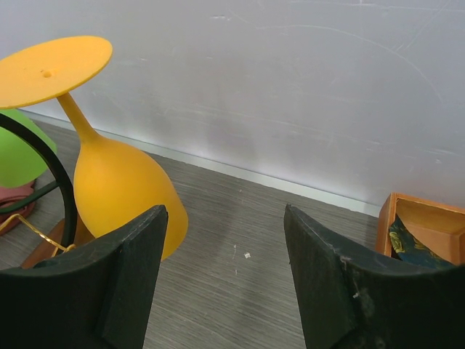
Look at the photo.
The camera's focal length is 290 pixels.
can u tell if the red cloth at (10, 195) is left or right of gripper left
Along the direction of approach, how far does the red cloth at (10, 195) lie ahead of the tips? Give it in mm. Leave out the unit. 163
